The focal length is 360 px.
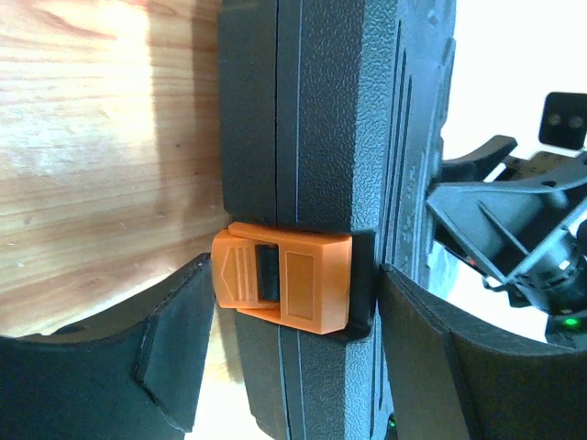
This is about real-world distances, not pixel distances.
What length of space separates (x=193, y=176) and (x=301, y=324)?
0.078 meters

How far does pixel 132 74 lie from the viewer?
0.127 metres

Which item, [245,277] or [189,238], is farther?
[189,238]

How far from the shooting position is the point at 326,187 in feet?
0.401

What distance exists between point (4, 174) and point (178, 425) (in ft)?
0.290

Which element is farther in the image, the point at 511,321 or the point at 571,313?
the point at 511,321

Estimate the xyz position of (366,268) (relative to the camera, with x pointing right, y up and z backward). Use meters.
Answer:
(0.025, -0.016, -0.132)

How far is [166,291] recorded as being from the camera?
103 mm

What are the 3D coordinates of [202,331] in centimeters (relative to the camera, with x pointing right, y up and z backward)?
(-3.2, -3.6, -11.9)

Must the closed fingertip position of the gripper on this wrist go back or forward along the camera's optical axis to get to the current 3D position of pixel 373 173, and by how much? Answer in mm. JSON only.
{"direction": "back", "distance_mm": 25}

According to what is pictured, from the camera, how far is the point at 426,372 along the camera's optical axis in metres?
0.084

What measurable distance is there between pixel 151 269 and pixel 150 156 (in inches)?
1.86

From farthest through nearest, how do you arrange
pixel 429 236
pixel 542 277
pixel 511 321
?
pixel 511 321, pixel 542 277, pixel 429 236

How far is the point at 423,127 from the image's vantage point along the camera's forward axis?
0.177 meters

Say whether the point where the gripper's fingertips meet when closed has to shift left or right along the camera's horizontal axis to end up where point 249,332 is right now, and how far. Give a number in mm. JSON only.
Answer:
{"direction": "left", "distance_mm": 22}

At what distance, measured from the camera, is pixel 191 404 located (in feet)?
0.360

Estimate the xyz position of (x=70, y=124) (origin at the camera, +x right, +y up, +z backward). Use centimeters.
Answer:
(-7.4, 3.2, -11.5)

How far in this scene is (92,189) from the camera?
0.124 m

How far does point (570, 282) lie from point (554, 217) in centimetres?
8.9

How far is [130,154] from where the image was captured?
0.436 feet

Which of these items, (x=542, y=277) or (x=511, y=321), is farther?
(x=511, y=321)

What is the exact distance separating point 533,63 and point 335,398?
0.572 m

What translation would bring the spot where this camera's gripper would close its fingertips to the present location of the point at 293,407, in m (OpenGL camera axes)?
(-0.002, -0.066, -0.013)

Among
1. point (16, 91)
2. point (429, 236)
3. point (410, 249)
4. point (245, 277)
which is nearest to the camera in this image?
point (16, 91)

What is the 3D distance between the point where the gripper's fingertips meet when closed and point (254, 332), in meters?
0.039

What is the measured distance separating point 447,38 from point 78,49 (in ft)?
0.547

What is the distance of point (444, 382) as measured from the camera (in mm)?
74
